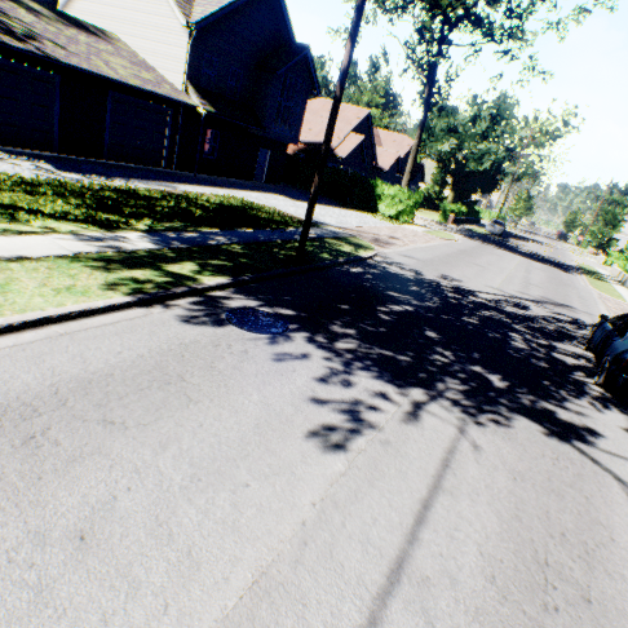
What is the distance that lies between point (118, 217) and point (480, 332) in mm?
9928

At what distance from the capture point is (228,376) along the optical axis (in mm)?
5664

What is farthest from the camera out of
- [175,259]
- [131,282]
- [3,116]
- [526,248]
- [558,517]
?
[526,248]

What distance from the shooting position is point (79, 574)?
9.75 feet

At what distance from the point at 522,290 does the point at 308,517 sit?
1672cm

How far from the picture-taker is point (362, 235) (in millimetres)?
19290

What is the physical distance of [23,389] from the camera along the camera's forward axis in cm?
457

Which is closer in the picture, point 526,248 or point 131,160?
point 131,160

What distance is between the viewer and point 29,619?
105 inches

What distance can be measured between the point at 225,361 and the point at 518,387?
551 centimetres

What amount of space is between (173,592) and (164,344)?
11.9 ft

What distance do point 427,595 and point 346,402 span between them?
106 inches

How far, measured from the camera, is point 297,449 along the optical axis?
15.2 ft

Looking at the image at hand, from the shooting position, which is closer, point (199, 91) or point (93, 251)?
point (93, 251)

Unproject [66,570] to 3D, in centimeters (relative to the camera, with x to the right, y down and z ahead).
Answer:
(-167, 175, 298)

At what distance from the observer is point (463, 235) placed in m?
33.5

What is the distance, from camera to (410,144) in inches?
1973

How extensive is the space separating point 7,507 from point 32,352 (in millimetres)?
2366

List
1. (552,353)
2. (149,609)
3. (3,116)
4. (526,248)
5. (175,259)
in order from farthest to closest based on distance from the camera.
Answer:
(526,248) → (3,116) → (552,353) → (175,259) → (149,609)

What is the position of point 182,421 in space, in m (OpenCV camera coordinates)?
(-1.40, 1.17, 4.63)

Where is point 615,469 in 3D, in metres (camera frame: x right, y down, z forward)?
(4.49, 2.31, 5.76)

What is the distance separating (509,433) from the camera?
5.99 meters

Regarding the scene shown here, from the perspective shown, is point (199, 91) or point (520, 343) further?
point (199, 91)
